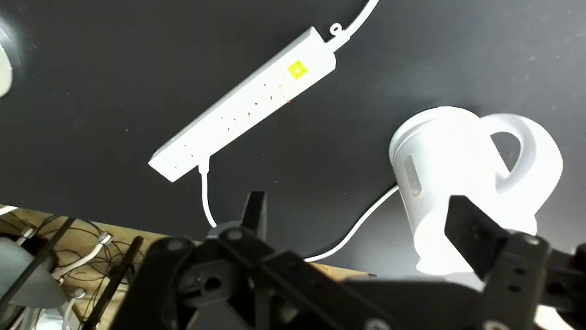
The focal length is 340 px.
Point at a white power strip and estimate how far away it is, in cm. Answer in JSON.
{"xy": [304, 62], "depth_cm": 41.2}
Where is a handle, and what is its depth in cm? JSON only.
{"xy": [525, 188], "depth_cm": 32.3}
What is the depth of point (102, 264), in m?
2.229
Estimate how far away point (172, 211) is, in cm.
66.5
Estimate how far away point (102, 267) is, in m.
2.246
